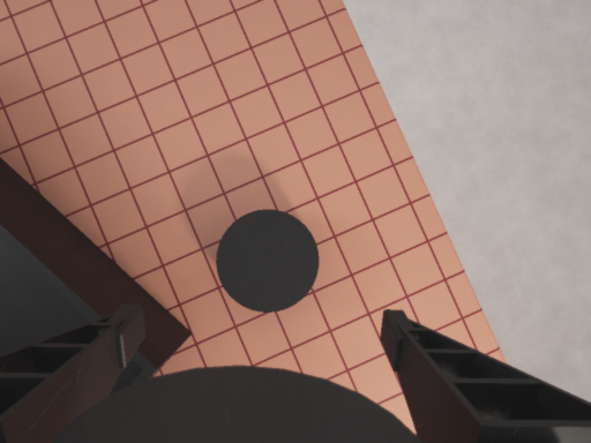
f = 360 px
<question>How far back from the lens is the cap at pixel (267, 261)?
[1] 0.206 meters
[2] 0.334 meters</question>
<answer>1</answer>
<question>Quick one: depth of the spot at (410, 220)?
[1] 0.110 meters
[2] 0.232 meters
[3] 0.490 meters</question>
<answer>2</answer>
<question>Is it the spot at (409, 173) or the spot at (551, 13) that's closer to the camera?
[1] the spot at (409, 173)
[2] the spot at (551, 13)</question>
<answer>1</answer>
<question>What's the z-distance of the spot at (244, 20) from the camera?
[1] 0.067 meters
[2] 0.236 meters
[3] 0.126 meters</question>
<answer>2</answer>
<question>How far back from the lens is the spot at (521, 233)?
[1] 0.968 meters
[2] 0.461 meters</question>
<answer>1</answer>
